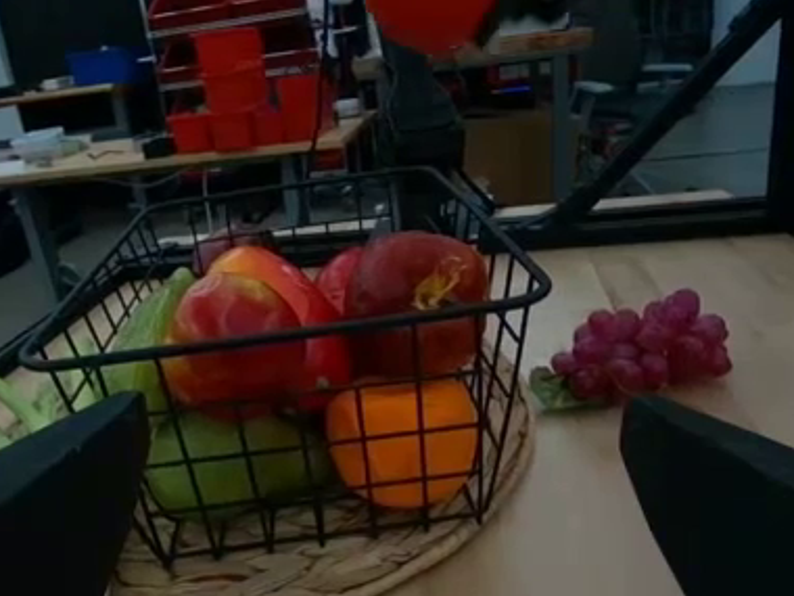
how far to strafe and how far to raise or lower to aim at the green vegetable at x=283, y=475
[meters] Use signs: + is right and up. [-0.037, -0.134]
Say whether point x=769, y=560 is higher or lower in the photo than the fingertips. lower
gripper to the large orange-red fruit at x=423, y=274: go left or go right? right
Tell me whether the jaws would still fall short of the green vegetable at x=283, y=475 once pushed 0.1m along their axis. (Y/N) Y
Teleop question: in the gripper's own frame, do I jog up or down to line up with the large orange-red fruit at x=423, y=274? down
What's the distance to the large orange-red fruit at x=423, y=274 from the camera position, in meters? 0.329
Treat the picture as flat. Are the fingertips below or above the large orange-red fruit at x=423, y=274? below
